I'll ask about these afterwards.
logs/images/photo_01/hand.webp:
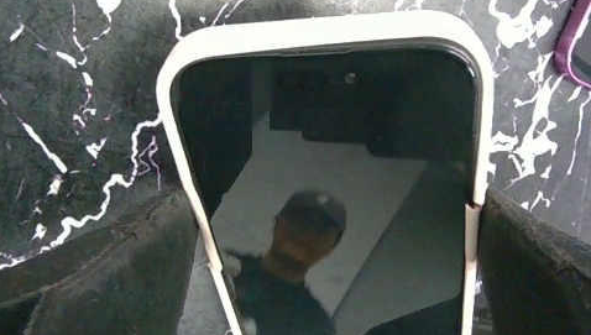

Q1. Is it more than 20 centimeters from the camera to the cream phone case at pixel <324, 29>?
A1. no

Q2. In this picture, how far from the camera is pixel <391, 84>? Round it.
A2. 12 centimeters

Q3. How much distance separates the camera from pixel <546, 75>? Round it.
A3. 20 centimeters

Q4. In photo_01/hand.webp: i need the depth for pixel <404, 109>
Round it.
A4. 12 centimeters

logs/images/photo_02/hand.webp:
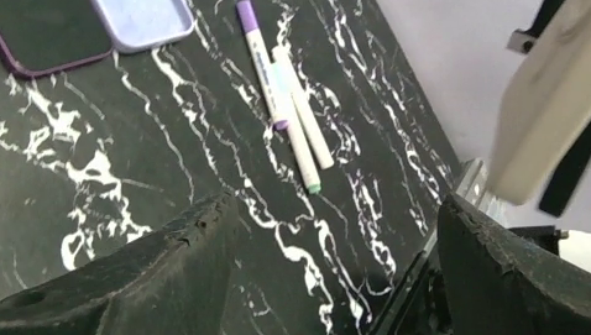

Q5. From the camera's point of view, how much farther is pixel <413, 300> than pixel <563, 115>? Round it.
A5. 40 centimeters

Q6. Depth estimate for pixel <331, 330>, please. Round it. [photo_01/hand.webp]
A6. 16 centimeters

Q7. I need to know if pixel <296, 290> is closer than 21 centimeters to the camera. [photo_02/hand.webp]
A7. no

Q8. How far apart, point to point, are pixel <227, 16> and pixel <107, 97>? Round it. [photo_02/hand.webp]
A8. 16 centimeters

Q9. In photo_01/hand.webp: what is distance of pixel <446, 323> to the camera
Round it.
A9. 16 centimeters

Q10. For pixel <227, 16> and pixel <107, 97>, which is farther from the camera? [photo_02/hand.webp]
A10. pixel <227, 16>

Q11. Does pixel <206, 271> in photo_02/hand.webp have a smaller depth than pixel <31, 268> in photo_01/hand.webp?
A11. no

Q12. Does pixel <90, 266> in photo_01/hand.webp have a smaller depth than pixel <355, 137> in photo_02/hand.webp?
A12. yes

